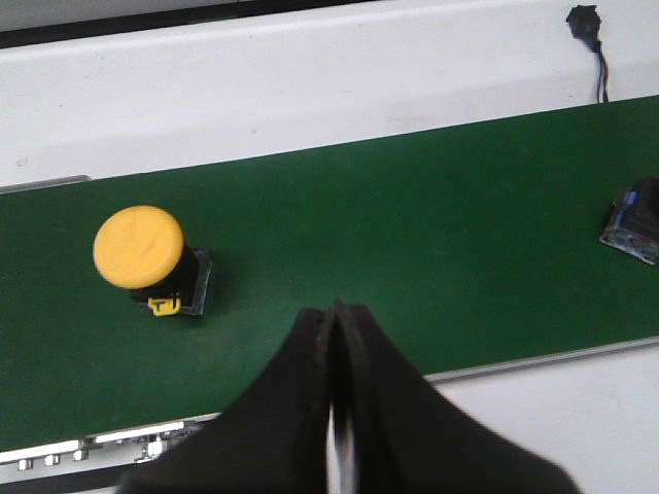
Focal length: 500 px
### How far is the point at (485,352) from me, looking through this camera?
It's about 27 cm away.

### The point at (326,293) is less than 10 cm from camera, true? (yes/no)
No.

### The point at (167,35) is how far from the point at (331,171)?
The distance is about 23 cm.

